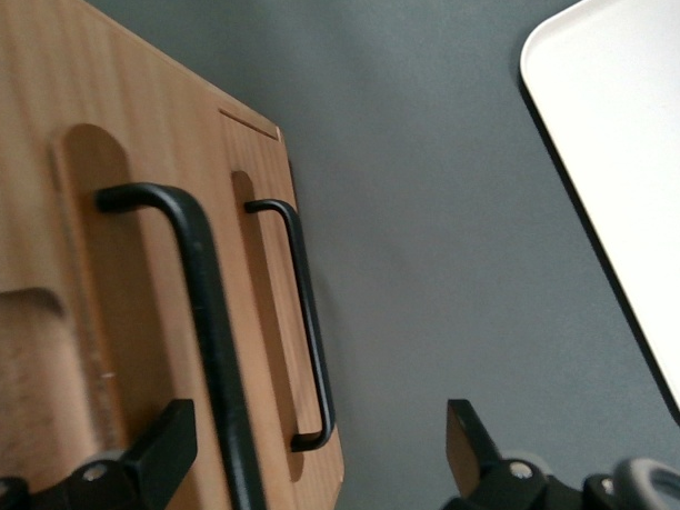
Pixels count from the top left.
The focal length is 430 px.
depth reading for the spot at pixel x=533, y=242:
36.2cm
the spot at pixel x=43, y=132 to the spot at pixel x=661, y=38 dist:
41.4cm
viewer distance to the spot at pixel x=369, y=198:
38.9cm
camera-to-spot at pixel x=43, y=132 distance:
11.5cm
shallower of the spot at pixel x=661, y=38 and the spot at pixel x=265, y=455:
the spot at pixel x=265, y=455
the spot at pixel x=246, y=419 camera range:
12.6cm
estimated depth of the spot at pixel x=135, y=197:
12.2cm
